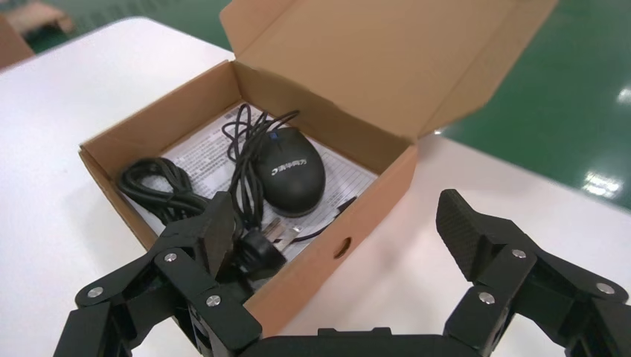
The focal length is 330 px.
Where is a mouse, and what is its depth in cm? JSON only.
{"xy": [289, 172], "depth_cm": 27.7}
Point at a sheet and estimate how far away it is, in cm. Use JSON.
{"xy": [201, 152], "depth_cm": 35.3}
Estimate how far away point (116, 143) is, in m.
0.32
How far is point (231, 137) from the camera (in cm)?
35.8
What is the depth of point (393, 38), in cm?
30.9
